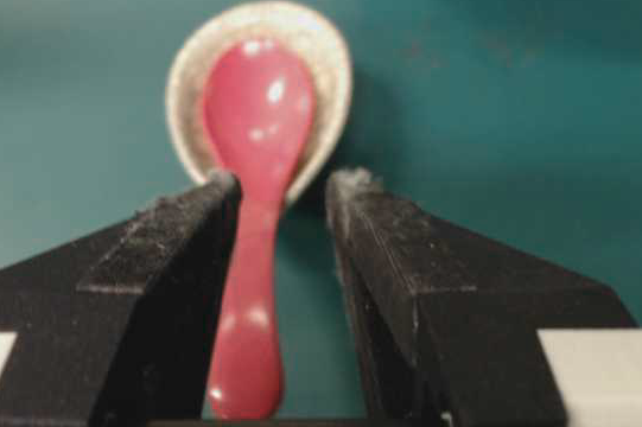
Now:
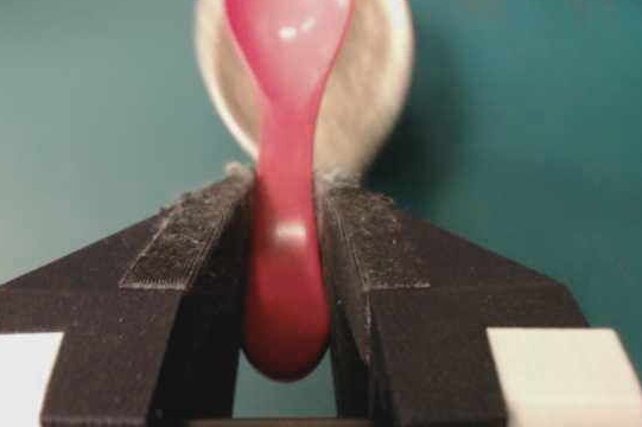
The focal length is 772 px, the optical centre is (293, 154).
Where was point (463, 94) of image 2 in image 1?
[405, 143]
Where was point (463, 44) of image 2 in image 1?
[406, 99]
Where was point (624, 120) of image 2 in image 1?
[547, 162]
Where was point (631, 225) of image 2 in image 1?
[551, 256]
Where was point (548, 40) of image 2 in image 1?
[481, 93]
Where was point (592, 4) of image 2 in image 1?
[520, 59]
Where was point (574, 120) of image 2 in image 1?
[503, 163]
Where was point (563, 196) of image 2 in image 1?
[491, 231]
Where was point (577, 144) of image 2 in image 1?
[504, 184]
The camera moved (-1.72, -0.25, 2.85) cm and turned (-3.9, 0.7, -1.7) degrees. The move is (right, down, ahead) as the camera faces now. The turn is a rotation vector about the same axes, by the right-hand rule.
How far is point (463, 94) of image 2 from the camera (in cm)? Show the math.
Match in image 1: (405, 143)
Lens distortion: small
Without the rotation = (405, 143) rotated by (3.9, -0.7, 1.7) degrees = (397, 94)
Shift in x = 397 − 463 = -66 px
Pixels from centre = 397 − 293 = 104 px
Depth = (focal length × move right − pixels from centre × move ahead) ÷ shift = (772 × (-1.72) − 104 × 2.85) ÷ (-66) = (-1327.84 − 296.4) ÷ (-66) = -1624.24 ÷ (-66) = 24.6 cm
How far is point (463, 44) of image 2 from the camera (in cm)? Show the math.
Match in image 1: (406, 99)
Lens distortion: small
Without the rotation = (406, 99) rotated by (3.9, -0.7, 1.7) degrees = (400, 49)
Shift in x = 400 − 463 = -63 px
Pixels from centre = 400 − 293 = 107 px
Depth = (focal length × move right − pixels from centre × move ahead) ÷ shift = (772 × (-1.72) − 107 × 2.85) ÷ (-63) = (-1327.84 − 304.95) ÷ (-63) = -1632.79 ÷ (-63) = 25.9 cm
